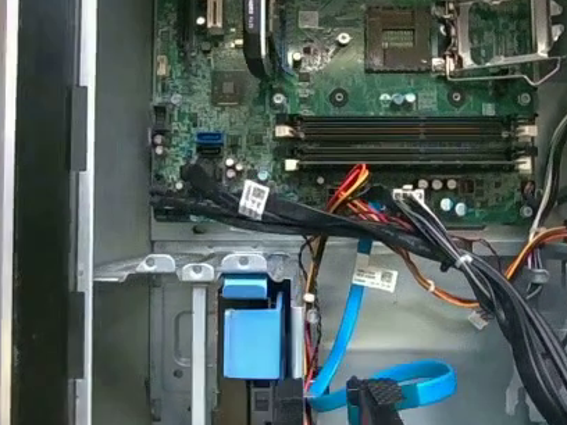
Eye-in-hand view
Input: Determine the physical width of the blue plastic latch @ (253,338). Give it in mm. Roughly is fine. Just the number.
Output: 22
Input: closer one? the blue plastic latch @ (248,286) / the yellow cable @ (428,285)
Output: blue plastic latch
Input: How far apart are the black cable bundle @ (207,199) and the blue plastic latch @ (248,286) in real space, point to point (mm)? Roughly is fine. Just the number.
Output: 102
